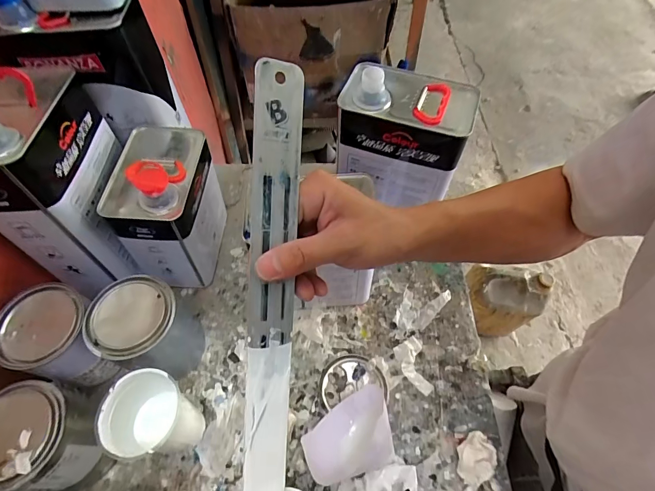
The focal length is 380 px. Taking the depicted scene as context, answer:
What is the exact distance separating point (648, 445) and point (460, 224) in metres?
0.202

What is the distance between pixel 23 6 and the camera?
43.3 centimetres

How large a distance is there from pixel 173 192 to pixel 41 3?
257mm

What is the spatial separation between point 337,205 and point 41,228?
0.391 metres

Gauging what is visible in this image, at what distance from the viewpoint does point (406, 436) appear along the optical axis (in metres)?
0.492

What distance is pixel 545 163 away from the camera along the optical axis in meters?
1.859

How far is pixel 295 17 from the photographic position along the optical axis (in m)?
0.718

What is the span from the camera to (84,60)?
45.8cm

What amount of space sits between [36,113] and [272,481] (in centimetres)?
44.5

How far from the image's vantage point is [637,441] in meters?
0.275

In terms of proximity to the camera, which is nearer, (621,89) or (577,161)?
(577,161)

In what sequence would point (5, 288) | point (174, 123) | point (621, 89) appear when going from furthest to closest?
point (621, 89) → point (174, 123) → point (5, 288)

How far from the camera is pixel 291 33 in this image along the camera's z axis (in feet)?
2.601

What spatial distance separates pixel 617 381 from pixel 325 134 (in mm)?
1078

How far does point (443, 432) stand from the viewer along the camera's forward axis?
0.492 m

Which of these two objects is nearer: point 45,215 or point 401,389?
point 45,215

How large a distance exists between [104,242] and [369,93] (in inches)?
15.69

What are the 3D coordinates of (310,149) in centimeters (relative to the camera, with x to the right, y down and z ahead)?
(-5.8, -33.4, 130.2)

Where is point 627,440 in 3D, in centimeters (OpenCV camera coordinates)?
(22.7, 14.8, 28.4)

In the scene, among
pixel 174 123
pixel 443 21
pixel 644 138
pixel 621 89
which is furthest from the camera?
pixel 443 21

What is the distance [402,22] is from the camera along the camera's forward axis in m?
2.070

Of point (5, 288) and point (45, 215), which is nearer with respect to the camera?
point (45, 215)

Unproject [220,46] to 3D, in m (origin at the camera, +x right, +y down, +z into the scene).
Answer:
(-0.233, -0.434, 0.816)
